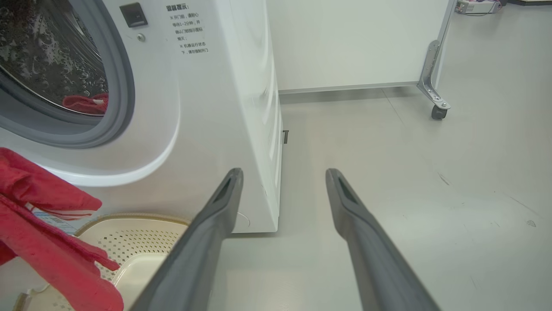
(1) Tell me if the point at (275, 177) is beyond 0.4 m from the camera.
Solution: Yes
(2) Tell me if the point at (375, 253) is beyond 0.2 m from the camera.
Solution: No
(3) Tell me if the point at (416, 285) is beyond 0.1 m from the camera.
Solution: No
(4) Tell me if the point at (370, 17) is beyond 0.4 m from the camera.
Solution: Yes
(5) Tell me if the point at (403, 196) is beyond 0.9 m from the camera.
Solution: No
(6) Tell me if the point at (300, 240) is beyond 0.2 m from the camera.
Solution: Yes
